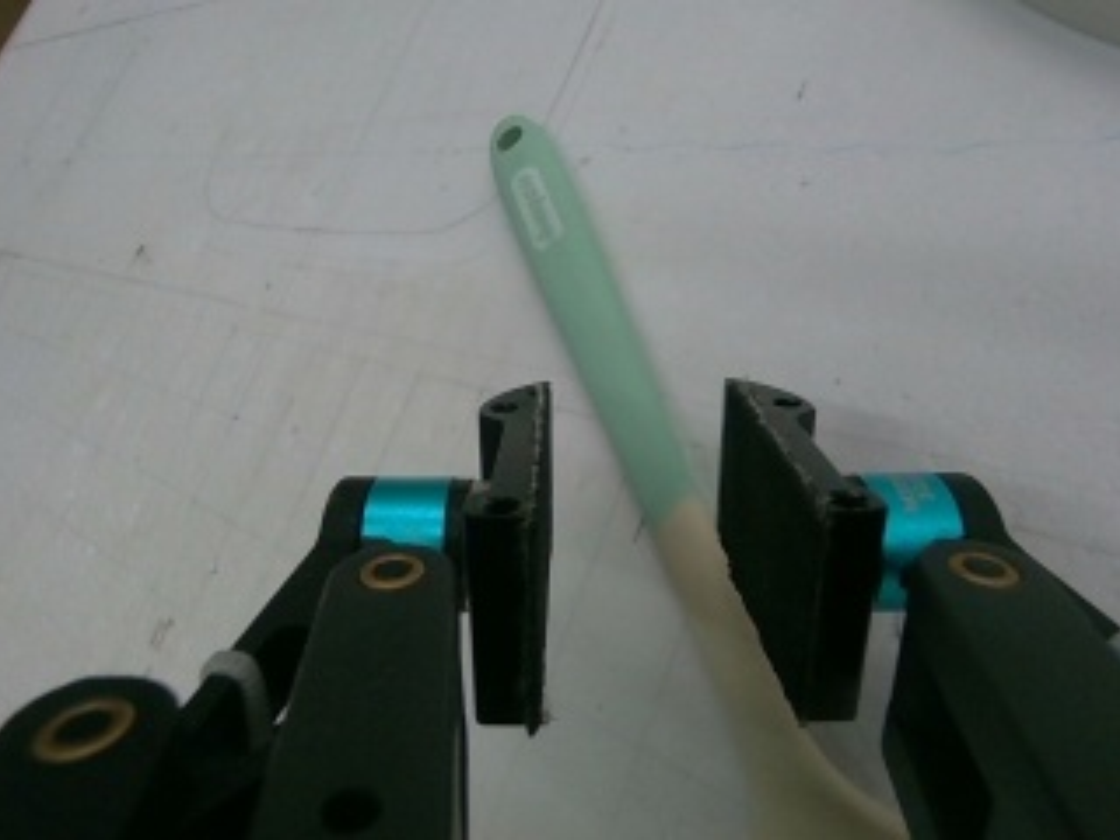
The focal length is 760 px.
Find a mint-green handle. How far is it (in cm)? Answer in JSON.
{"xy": [547, 218], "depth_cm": 16.5}
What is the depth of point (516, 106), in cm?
18.6
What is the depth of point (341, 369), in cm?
18.4
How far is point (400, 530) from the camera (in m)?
0.083
